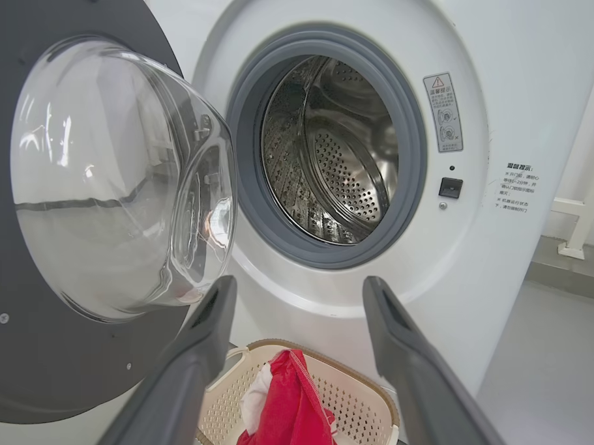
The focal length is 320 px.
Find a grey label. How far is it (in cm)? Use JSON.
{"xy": [443, 112], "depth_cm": 33.8}
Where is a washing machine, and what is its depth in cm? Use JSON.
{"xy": [525, 85], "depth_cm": 27.7}
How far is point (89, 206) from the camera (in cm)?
26.4
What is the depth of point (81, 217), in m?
0.260
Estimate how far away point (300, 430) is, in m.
0.438
